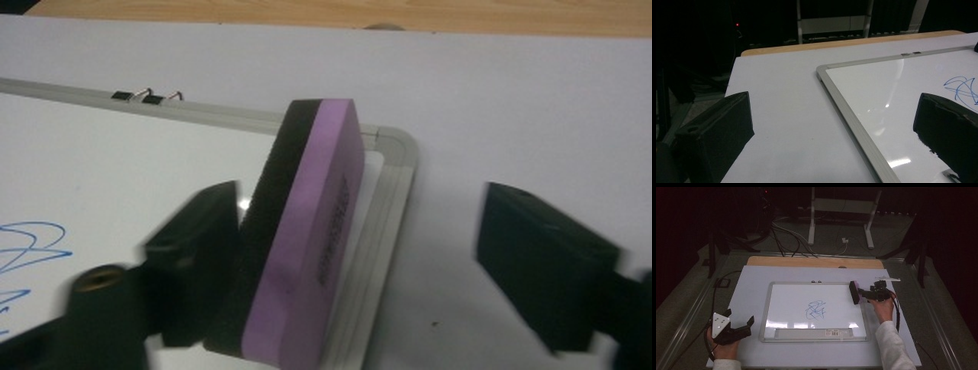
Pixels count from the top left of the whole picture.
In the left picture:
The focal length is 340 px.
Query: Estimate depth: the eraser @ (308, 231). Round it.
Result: 12 centimeters
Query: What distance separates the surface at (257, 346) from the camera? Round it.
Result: 10 centimeters
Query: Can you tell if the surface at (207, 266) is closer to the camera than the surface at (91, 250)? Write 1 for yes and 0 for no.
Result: 1
